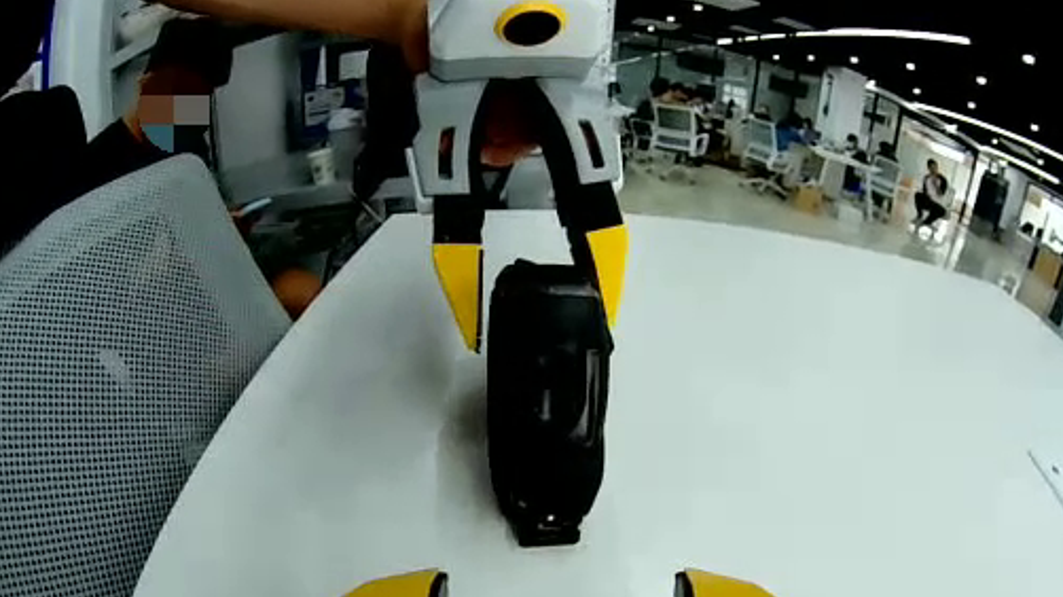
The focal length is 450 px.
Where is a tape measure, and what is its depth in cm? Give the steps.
Location: (551, 396)
Opposite edges: (487, 401), (605, 407)
Size in pixels = √((605 − 487)² + (407 − 401)²) = 118 px
Actual size ≈ 4.5 cm
Depth = focal length × actual size ÷ size in pixels = 450 × 4.5 ÷ 118 = 17.2 cm
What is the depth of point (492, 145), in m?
0.21
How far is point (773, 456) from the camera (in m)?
0.21
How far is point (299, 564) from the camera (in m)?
0.14
